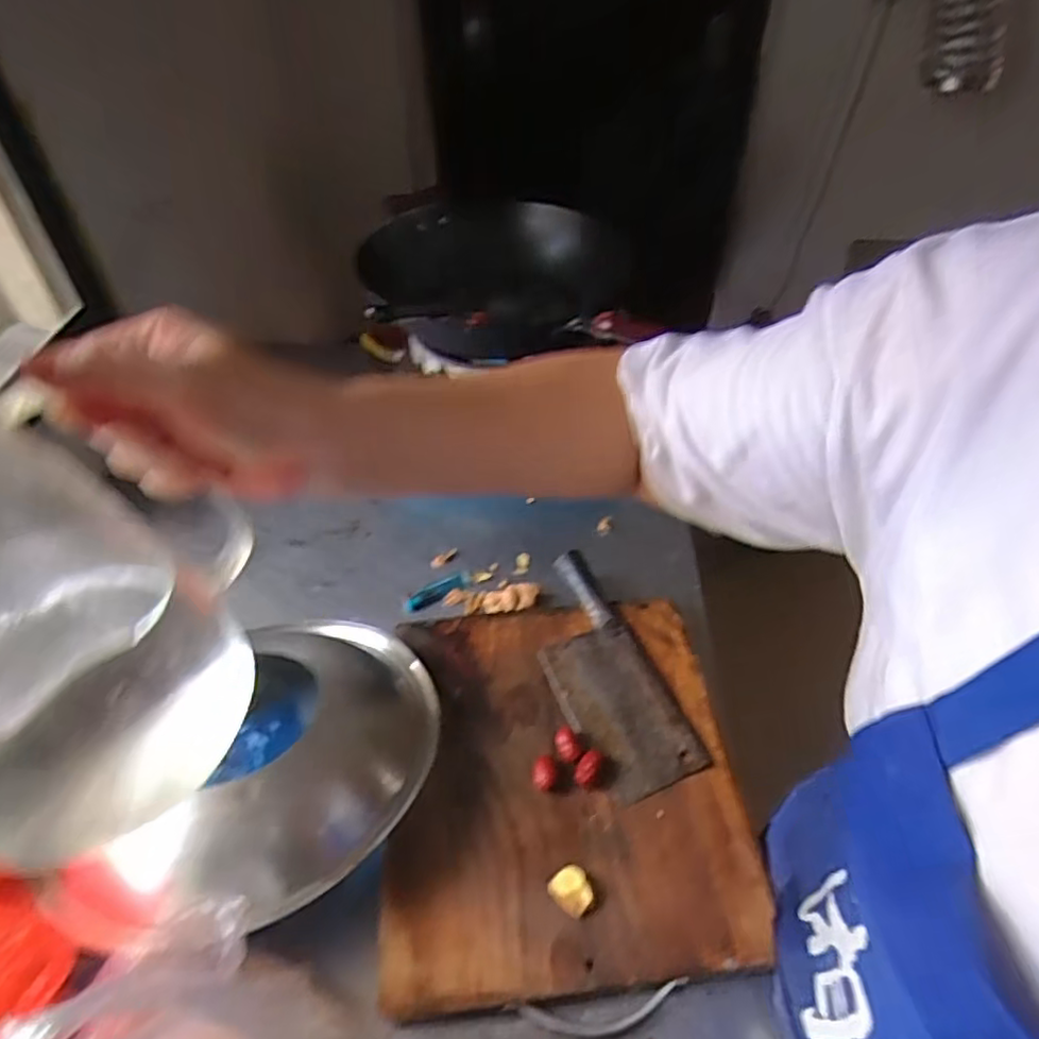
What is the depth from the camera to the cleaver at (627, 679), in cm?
68.6
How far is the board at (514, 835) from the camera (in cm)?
62.9
